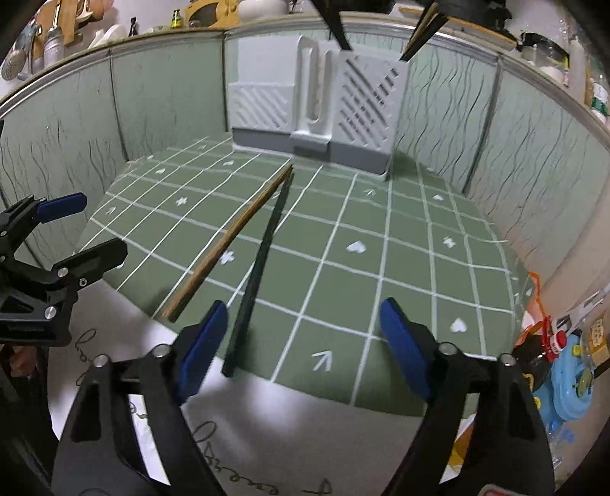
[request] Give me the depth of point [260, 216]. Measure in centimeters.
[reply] 22.1 cm
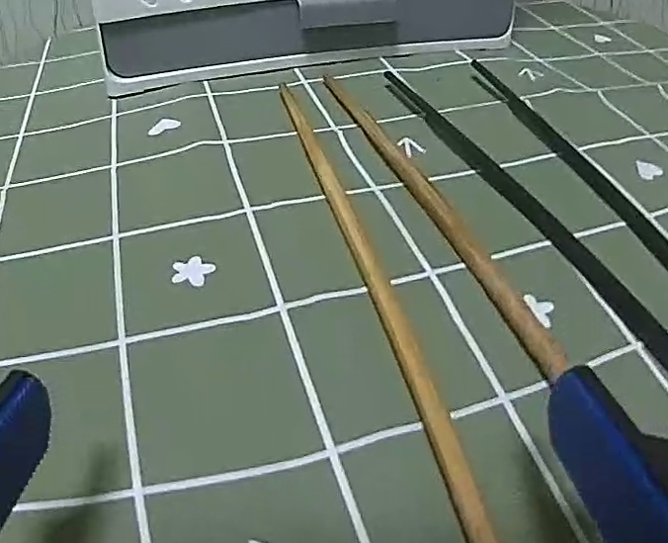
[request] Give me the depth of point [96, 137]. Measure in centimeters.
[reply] 25.9 cm
